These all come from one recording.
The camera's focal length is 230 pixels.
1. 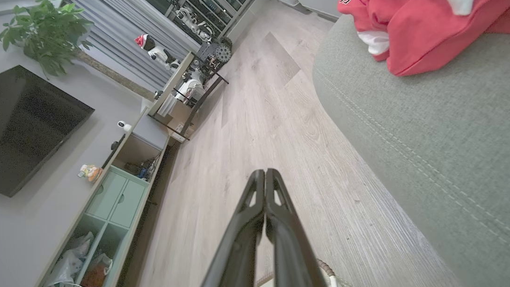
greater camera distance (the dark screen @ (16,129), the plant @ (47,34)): The plant.
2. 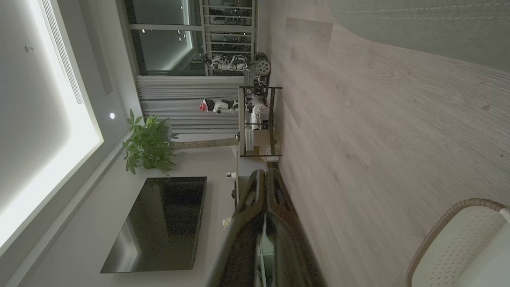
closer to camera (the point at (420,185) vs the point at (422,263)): The point at (422,263).
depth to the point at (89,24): 3.2 metres.
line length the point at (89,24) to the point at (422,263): 4.3 metres.
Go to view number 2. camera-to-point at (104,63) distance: 3.5 metres.
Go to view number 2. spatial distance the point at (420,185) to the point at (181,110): 3.7 metres.
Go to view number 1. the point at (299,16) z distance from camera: 1.8 metres.
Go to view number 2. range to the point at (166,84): 3.7 metres.
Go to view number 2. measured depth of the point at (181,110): 3.8 metres.
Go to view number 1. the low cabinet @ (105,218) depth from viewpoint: 1.5 metres.
